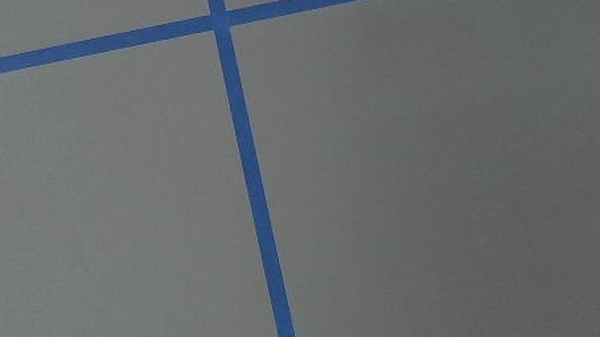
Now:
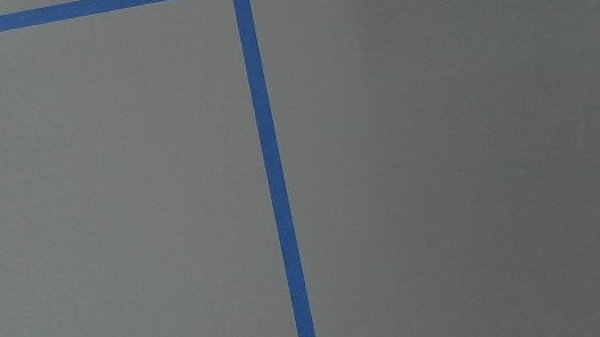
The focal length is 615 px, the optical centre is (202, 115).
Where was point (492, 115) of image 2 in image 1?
[472, 150]
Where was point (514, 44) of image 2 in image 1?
[492, 79]
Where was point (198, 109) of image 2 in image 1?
[184, 148]
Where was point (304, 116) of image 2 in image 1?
[288, 154]
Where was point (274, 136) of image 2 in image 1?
[259, 174]
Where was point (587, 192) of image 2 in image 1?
[567, 224]
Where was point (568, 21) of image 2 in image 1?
[545, 56]
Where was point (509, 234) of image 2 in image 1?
[492, 267]
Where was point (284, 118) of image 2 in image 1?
[269, 156]
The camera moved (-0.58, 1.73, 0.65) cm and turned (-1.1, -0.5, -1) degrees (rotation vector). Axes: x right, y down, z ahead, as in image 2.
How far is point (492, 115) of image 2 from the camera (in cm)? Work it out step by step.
Same point in image 1: (472, 150)
Lens distortion: small
Corrected for the turn = (472, 150) rotated by (1.1, 0.5, 1) degrees = (478, 143)
Parallax in y = 143 − 115 = 28 px
Pixels from centre = 143 − 115 = 28 px
Depth = (focal length × move down − pixels from centre × move ahead) / parallax = (615 × 1.73 − 28 × 0.65) / 28 = (1063.95 − 18.2) / 28 = 1045.75 / 28 = 37.3 cm
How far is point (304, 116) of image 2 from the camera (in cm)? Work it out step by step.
Same point in image 1: (288, 154)
Lens distortion: small
Corrected for the turn = (288, 154) rotated by (1.1, 0.5, 1) degrees = (293, 144)
Parallax in y = 144 − 116 = 28 px
Pixels from centre = 144 − 115 = 29 px
Depth = (focal length × move down − pixels from centre × move ahead) / parallax = (615 × 1.73 − 29 × 0.65) / 28 = (1063.95 − 18.85) / 28 = 1045.1 / 28 = 37.3 cm
